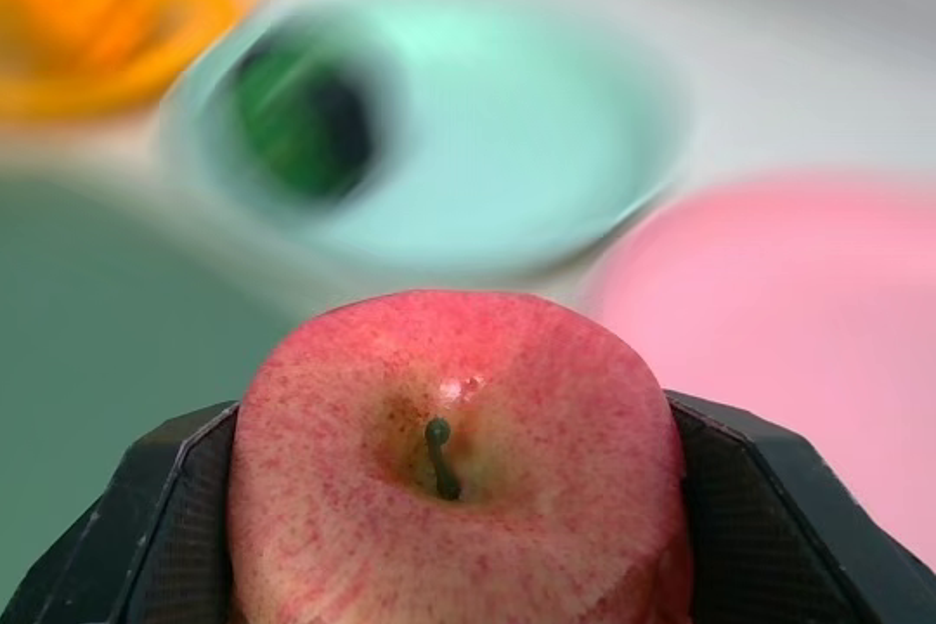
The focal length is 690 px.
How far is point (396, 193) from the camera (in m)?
0.268
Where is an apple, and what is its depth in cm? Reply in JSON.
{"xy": [460, 541], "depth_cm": 7.4}
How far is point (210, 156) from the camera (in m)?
0.279
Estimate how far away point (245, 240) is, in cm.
25.0
